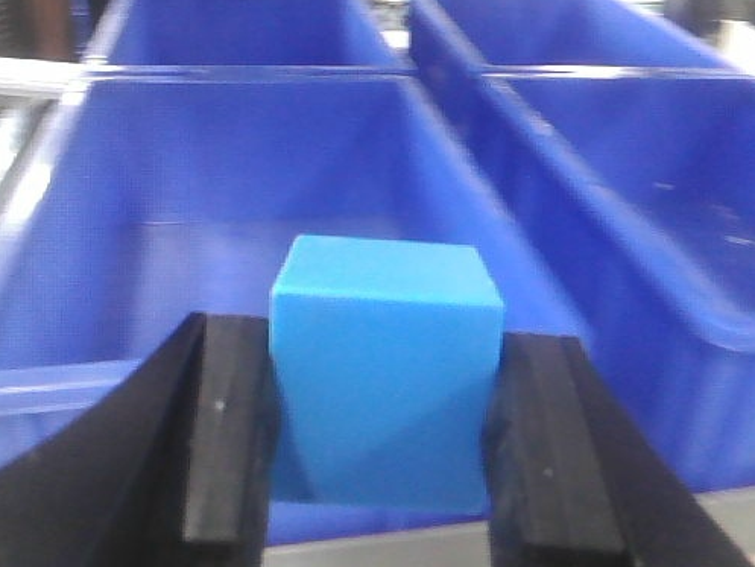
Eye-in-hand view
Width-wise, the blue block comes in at 3.3 cm.
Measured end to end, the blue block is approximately 5.2 cm.
